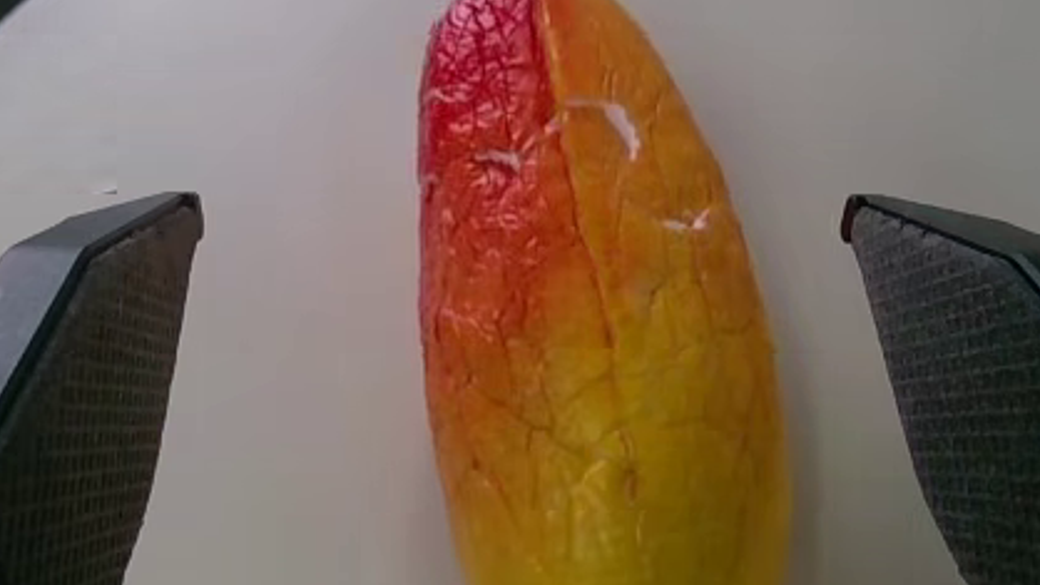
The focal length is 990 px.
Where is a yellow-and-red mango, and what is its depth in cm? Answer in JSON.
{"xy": [610, 354], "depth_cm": 11.9}
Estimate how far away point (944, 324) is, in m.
0.084
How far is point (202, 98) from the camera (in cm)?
22.9
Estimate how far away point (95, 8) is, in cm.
26.0
